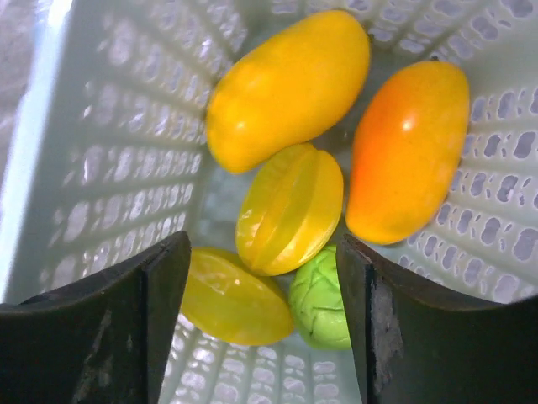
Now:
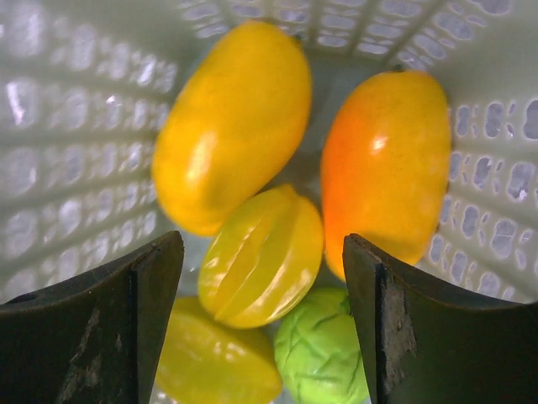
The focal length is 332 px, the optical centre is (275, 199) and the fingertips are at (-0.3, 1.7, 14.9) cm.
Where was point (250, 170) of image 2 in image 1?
[298, 126]
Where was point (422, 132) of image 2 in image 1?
[448, 109]
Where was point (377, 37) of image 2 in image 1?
[420, 35]
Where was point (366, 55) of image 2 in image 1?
[404, 53]
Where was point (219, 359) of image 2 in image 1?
[243, 297]
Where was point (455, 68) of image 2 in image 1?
[478, 66]
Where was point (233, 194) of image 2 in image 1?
[276, 144]
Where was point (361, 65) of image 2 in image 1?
[398, 61]
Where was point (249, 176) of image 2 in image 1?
[295, 131]
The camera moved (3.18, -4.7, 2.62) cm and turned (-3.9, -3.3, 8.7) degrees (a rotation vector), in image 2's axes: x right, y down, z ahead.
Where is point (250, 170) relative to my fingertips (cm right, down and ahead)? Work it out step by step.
In image 1: (298, 126)
Lens distortion: small
With the camera's turn undone = (298, 126) rotated by (3.9, 3.3, -8.7) degrees = (304, 97)
Shift in y = 97 - 170 = -73 px
Pixels from centre = 97 - 199 = -102 px
Depth = (focal length * move down - pixels from centre * move ahead) / shift = (332 * (-4.7) - (-102) * 2.62) / (-73) = (-1560.4 - (-267.24)) / (-73) = -1293.16 / (-73) = 17.7 cm
Right of the camera = (x - centre x) * depth / focal length = (250 - 275) * 17.7 / 332 = -1.3 cm
Down from the camera = (y - centre y) * depth / focal length = (170 - 199) * 17.7 / 332 = -1.5 cm
From the fingertips = (right, down, depth) - fingertips = (-1.3, -1.5, 17.7) - (-0.3, 1.7, 14.9) = (-1.0, -3.2, 2.8) cm
Between the fingers? no
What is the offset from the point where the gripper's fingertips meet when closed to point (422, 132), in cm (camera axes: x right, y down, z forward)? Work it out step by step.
In image 1: (448, 109)
Lens distortion: small
With the camera's turn undone = (448, 109) rotated by (3.9, 3.3, -8.7) degrees = (459, 53)
Shift in y = 53 - 132 = -79 px
Pixels from centre = 53 - 199 = -146 px
Depth = (focal length * move down - pixels from centre * move ahead) / shift = (332 * (-4.7) - (-146) * 2.62) / (-79) = (-1560.4 - (-382.52)) / (-79) = -1177.88 / (-79) = 14.9 cm
Right of the camera = (x - centre x) * depth / focal length = (422 - 275) * 14.9 / 332 = 6.6 cm
Down from the camera = (y - centre y) * depth / focal length = (132 - 199) * 14.9 / 332 = -3.0 cm
From the fingertips = (right, down, depth) - fingertips = (6.6, -3.0, 14.9) - (-0.3, 1.7, 14.9) = (6.9, -4.7, 0.0) cm
Between the fingers? no
